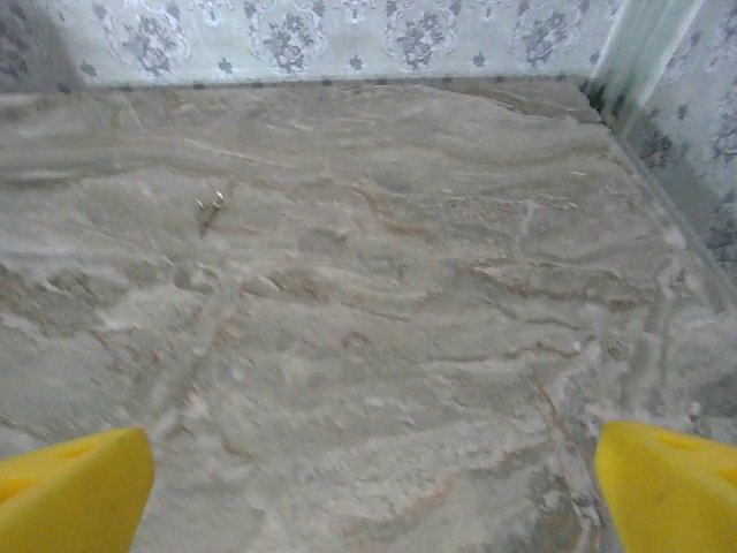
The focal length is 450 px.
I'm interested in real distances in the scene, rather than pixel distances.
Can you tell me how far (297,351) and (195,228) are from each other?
4.62 inches

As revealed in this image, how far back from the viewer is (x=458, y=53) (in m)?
0.412

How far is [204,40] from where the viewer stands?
377mm

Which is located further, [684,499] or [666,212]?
[666,212]

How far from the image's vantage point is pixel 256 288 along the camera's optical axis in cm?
26.8

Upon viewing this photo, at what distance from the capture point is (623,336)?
257 millimetres

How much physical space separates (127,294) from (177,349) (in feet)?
0.171

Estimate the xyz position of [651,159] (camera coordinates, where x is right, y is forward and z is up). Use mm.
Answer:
(270, 428, 113)

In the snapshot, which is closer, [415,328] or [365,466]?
[365,466]

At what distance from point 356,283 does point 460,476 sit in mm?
121

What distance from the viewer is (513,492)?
20.4cm

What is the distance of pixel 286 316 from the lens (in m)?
0.257

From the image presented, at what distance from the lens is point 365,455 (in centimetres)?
21.1

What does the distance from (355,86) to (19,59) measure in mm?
282

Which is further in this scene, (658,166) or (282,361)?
(658,166)

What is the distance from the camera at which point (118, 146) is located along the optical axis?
344 mm

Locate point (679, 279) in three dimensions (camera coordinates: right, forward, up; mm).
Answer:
(199, 285, -2)
